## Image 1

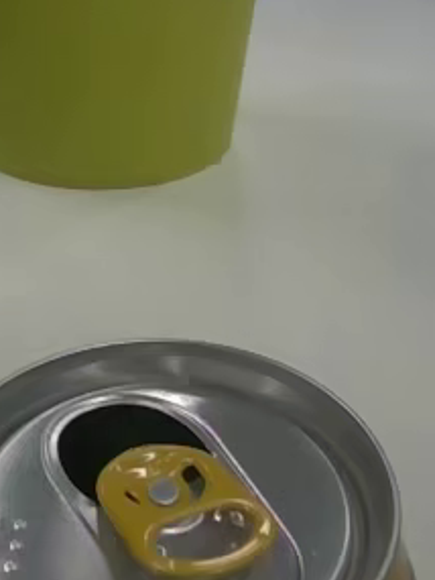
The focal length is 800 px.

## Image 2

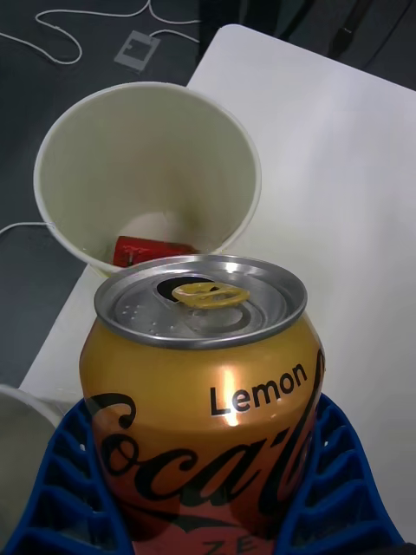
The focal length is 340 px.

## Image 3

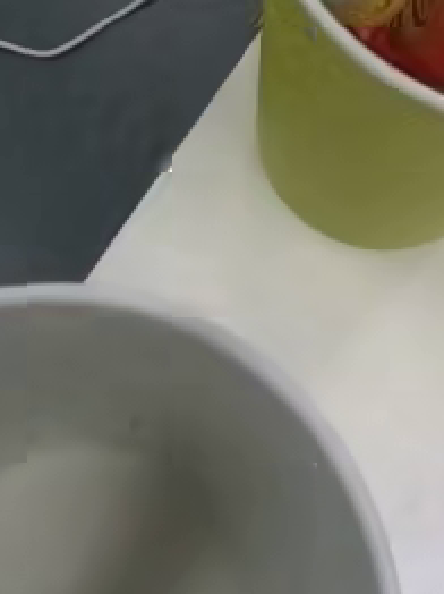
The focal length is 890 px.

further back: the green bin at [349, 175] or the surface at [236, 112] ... the surface at [236, 112]
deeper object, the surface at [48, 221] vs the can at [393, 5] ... the surface at [48, 221]
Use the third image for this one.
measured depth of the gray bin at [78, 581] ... 47.7 centimetres
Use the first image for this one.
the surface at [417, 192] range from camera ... 45.9 centimetres
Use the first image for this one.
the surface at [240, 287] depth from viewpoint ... 36.3 centimetres
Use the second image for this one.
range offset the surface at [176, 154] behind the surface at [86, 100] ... 9.0 centimetres
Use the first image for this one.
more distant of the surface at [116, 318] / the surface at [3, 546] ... the surface at [116, 318]
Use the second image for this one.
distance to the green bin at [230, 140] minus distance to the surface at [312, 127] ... -29.2 centimetres
